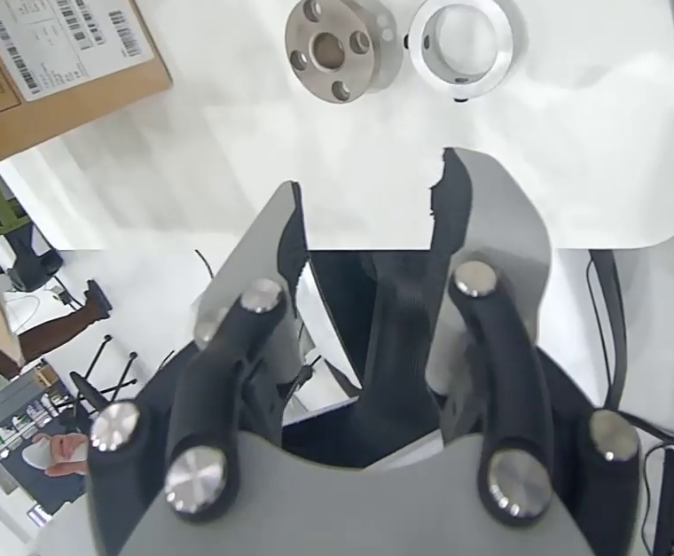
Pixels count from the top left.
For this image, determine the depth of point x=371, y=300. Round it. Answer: around 86 cm
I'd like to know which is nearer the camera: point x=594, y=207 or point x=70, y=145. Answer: point x=594, y=207
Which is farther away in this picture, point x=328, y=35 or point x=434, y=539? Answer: point x=328, y=35
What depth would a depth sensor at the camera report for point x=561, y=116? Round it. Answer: around 17 cm
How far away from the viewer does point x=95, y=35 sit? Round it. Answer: around 27 cm
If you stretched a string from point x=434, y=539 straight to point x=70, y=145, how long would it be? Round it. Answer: around 62 cm
